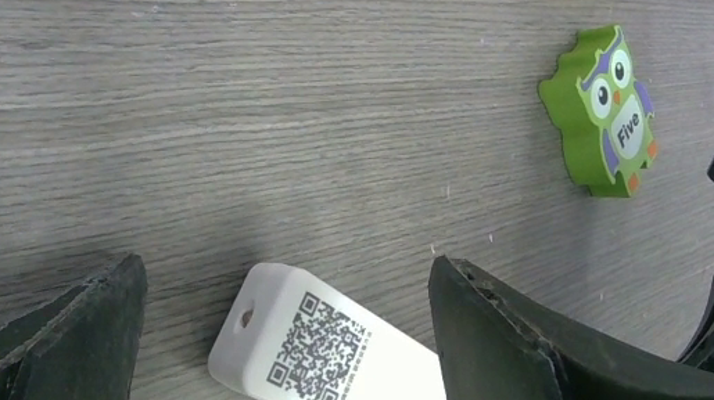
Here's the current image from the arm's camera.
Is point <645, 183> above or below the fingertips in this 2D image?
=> Above.
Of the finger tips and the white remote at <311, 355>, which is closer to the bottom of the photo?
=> The white remote at <311, 355>.
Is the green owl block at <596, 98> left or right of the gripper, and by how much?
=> Right by 13 centimeters.
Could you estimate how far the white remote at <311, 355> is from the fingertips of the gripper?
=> 3 centimeters.
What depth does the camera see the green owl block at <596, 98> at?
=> 25 centimeters.
